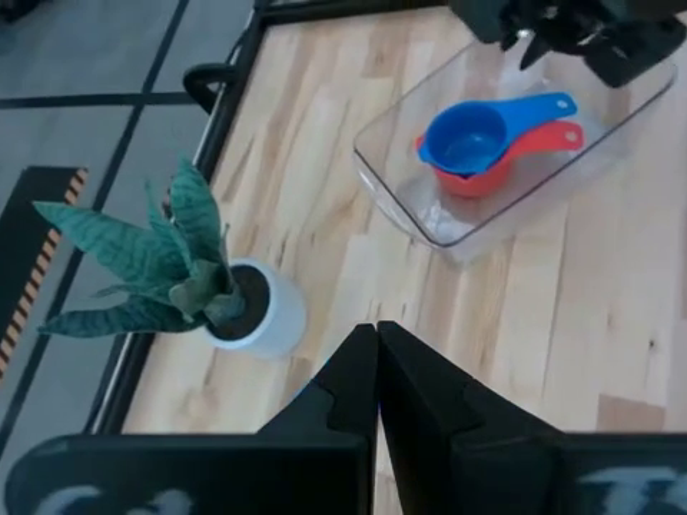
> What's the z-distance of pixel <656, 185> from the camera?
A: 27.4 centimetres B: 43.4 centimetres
B
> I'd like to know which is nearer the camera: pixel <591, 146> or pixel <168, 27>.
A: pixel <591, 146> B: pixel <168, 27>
A
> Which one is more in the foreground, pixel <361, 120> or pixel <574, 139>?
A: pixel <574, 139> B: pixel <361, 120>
A
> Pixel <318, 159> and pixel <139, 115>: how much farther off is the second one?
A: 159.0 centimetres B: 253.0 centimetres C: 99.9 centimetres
A
